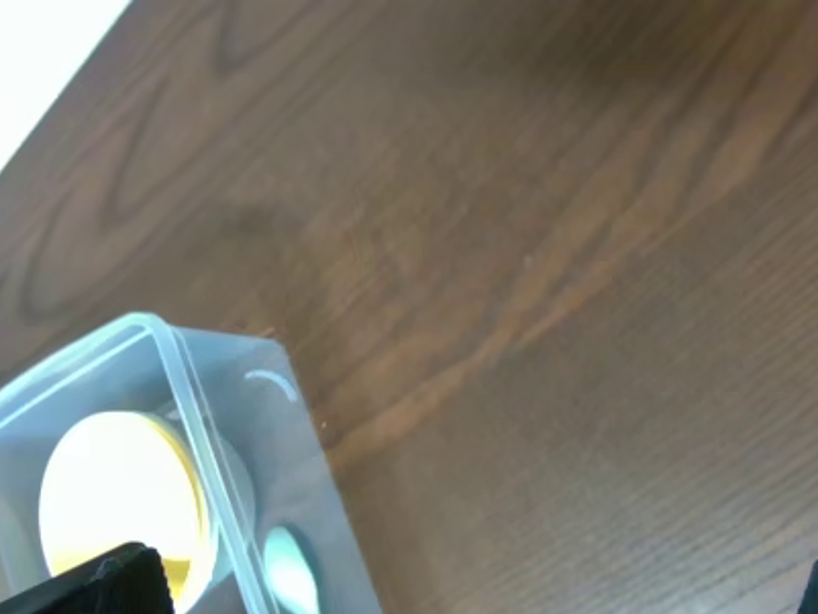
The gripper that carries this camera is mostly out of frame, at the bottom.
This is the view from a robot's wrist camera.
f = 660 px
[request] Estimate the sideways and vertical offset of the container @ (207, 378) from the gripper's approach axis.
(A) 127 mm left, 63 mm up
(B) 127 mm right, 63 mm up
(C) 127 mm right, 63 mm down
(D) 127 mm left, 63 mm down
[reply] (D)
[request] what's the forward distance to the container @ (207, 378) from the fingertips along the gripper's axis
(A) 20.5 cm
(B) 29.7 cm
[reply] (A)
